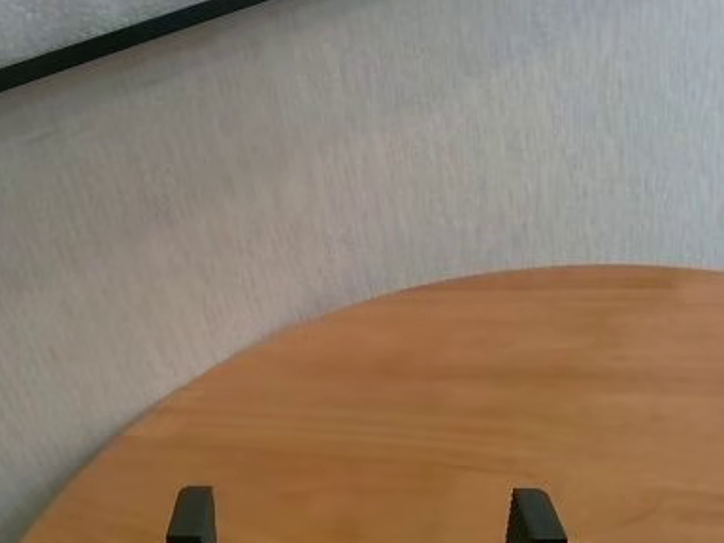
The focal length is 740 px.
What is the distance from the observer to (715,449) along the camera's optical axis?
15.28 inches

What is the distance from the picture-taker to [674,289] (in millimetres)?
530

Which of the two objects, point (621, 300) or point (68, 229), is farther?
point (621, 300)

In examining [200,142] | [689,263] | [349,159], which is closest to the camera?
[200,142]

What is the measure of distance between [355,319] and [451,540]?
0.239 meters

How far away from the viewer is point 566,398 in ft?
1.468

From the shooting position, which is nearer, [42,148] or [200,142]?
[42,148]

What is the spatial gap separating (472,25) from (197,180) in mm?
298

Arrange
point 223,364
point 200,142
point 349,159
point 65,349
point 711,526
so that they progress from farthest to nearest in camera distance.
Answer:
1. point 349,159
2. point 223,364
3. point 200,142
4. point 65,349
5. point 711,526

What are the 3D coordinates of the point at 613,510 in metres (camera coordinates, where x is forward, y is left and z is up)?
(0.366, -0.124, -0.118)

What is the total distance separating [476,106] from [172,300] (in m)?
0.338

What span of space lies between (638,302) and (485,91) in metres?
0.265

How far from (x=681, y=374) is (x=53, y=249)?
1.286 ft

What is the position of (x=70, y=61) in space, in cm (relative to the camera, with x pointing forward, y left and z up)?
(41.6, 16.5, 11.9)

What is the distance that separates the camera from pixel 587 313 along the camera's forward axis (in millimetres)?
522

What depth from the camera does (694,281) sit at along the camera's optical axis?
20.93 inches

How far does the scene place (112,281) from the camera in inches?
19.29

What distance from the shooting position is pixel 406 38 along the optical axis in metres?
0.618

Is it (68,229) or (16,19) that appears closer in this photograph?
(16,19)

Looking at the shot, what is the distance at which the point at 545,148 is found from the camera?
0.775 m

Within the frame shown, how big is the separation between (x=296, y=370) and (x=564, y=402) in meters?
0.190

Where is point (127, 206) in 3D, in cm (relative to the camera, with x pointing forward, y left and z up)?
(48.7, 15.6, 4.3)

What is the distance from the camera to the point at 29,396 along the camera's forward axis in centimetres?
46.7
